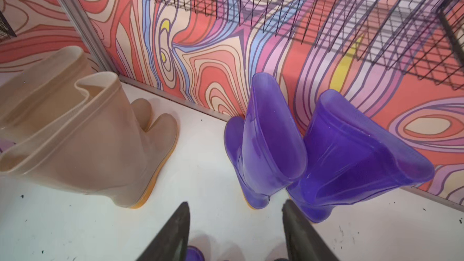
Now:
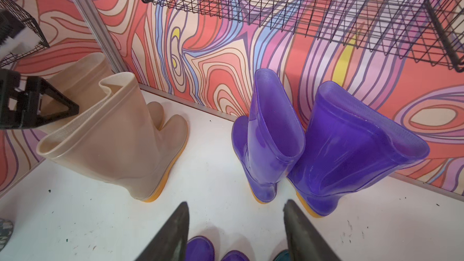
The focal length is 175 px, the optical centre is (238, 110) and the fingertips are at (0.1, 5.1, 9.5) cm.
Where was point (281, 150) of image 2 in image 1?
[280, 166]
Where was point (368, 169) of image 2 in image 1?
[369, 186]
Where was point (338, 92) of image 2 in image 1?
[339, 102]
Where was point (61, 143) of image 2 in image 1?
[29, 157]
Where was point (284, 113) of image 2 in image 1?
[283, 124]
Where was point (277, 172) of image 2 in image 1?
[273, 187]
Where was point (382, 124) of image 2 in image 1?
[385, 139]
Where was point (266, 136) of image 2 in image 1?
[263, 148]
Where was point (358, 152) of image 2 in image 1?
[358, 166]
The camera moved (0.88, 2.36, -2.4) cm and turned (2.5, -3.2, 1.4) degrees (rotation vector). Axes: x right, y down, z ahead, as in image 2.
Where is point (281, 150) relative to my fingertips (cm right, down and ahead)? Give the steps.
In image 1: (280, 166)
Lens distortion: small
Corrected for the turn = (280, 166) rotated by (-2.5, 3.2, -1.4) degrees = (293, 174)
Shift in y = 174 - 150 = 24 px
Pixels from centre = 174 - 110 = 64 px
Depth = (focal length * move down - pixels from centre * move ahead) / shift = (175 * 2.36 - 64 * (-2.4)) / 24 = (413 - (-153.6)) / 24 = 566.6 / 24 = 23.6 cm
Right of the camera: about 5.8 cm
Down from the camera: about 5.0 cm
From the fingertips = (right, down, depth) - fingertips = (5.8, 5.0, 23.6) - (0.1, 5.1, 9.5) = (5.7, -0.1, 14.1) cm
Would the fingertips close on that exact spot? no
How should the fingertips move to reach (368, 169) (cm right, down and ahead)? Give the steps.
In image 1: (369, 186)
Lens distortion: small
Corrected for the turn = (369, 186) rotated by (-2.5, 3.2, -1.4) degrees = (390, 195)
Shift in y = 195 - 169 = 26 px
Pixels from centre = 195 - 110 = 85 px
Depth = (focal length * move down - pixels from centre * move ahead) / shift = (175 * 2.36 - 85 * (-2.4)) / 26 = (413 - (-204)) / 26 = 617 / 26 = 23.7 cm
Right of the camera: about 17.7 cm
Down from the camera: about 7.4 cm
From the fingertips = (right, down, depth) - fingertips = (17.7, 7.4, 23.7) - (0.1, 5.1, 9.5) = (17.6, 2.3, 14.2) cm
Would the fingertips close on that exact spot? no
